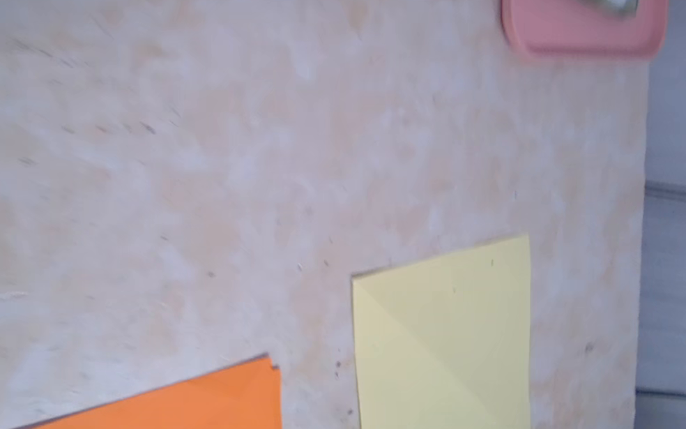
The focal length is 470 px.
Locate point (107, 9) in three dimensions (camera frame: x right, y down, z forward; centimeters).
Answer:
(-11.9, -9.6, 22.0)

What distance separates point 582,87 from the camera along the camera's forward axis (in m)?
0.456

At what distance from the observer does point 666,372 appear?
0.592m

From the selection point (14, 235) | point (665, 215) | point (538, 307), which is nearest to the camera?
point (14, 235)

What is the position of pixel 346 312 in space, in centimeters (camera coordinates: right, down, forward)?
(0.0, 6.4, 32.7)

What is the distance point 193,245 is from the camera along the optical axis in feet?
0.844

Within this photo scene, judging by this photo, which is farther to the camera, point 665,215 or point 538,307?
point 665,215

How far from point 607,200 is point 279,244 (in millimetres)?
355

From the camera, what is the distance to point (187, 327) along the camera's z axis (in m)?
0.259

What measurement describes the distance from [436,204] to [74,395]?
0.881ft

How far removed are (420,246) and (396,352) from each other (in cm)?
7.5

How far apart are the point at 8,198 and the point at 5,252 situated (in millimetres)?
24

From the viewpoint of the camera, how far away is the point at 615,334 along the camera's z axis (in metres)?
0.532

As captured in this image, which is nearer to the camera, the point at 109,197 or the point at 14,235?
the point at 14,235

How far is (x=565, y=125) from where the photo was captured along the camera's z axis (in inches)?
17.57

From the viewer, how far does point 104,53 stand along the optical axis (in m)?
0.220

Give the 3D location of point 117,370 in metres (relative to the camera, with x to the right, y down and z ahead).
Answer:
(-0.123, 0.080, 0.237)

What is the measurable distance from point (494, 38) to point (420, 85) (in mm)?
83

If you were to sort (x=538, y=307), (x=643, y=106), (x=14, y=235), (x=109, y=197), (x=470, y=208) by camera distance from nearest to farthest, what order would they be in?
(x=14, y=235) → (x=109, y=197) → (x=470, y=208) → (x=538, y=307) → (x=643, y=106)

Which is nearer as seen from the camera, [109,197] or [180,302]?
[109,197]

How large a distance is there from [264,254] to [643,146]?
16.70 inches

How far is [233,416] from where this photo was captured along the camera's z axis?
0.924 feet

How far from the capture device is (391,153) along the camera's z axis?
1.107 feet
